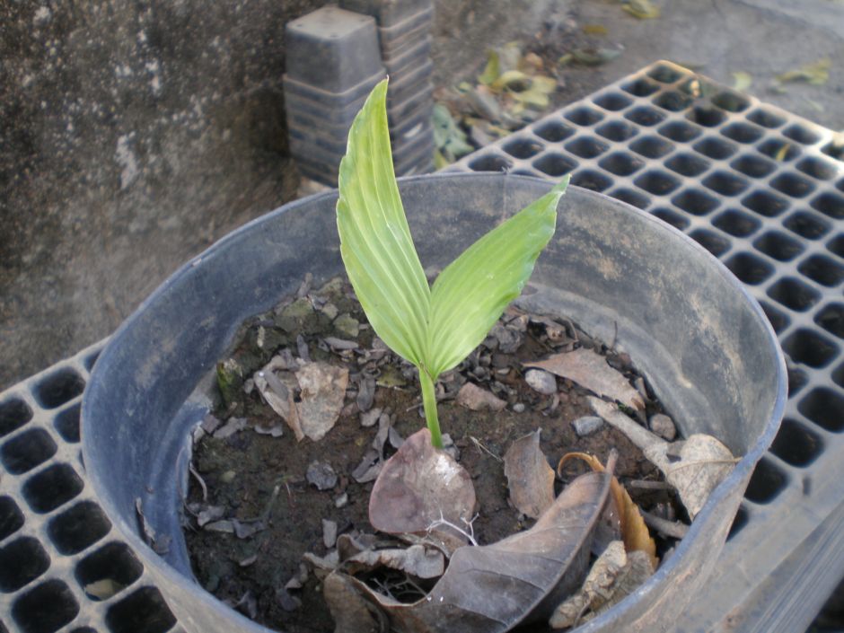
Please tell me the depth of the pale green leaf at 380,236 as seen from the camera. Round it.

about 46 cm

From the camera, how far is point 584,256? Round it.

about 55 cm

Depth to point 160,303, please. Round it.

about 48 cm

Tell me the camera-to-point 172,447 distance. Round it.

about 51 cm

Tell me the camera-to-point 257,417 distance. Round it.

about 54 cm

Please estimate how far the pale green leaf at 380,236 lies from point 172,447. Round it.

about 13 cm

